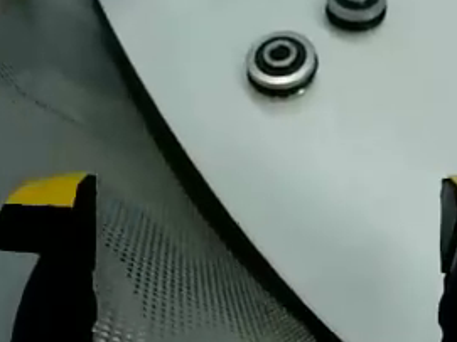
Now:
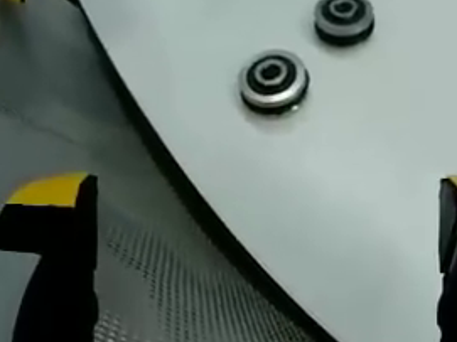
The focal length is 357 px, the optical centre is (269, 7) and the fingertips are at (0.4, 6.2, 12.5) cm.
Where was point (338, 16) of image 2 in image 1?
[350, 0]
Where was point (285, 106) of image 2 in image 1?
[292, 89]
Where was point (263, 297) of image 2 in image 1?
[259, 283]
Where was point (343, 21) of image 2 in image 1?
[355, 5]
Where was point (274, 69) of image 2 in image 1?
[283, 51]
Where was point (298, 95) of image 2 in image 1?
[306, 78]
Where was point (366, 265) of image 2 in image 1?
[367, 259]
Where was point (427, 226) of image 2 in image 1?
[428, 224]
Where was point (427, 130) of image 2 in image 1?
[434, 123]
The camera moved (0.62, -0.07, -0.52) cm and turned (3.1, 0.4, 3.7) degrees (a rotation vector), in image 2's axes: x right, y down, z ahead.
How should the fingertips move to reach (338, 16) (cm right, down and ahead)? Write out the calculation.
In image 1: (350, 0)
Lens distortion: small
Without the rotation = (350, 0) rotated by (-3.1, -0.4, -3.7) degrees = (347, 14)
Shift in x = 347 - 338 = 9 px, too small to triangulate
Depth ≈ 23.9 cm
Right of the camera = (x - centre x) × depth / focal length = (338 - 269) × 23.9 / 357 = 4.6 cm
Down from the camera = (y - centre y) × depth / focal length = (16 - 7) × 23.9 / 357 = 0.6 cm
Offset = (right, down, depth) - fingertips = (4.6, 0.6, 23.9) - (0.4, 6.2, 12.5) = (4.2, -5.6, 11.4) cm
Is that point where the fingertips would close? no
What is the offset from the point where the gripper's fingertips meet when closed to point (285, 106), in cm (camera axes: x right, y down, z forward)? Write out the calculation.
In image 1: (292, 89)
Lens distortion: small
Without the rotation = (292, 89) rotated by (-3.1, -0.4, -3.7) degrees = (296, 108)
Shift in x = 296 - 285 = 11 px
Pixels from centre = 296 - 269 = 27 px
Depth = (focal length × move right - pixels from centre × move ahead) / shift = (357 × 0.62 - 27 × (-0.52)) / 11 = (221.34 - (-14.04)) / 11 = 235.38 / 11 = 21.4 cm
Right of the camera ≈ 1.0 cm
Down from the camera ≈ 6.1 cm
Offset = (right, down, depth) - fingertips = (1.0, 6.1, 21.4) - (0.4, 6.2, 12.5) = (0.6, -0.1, 8.9) cm
Is that point where the fingertips would close? no
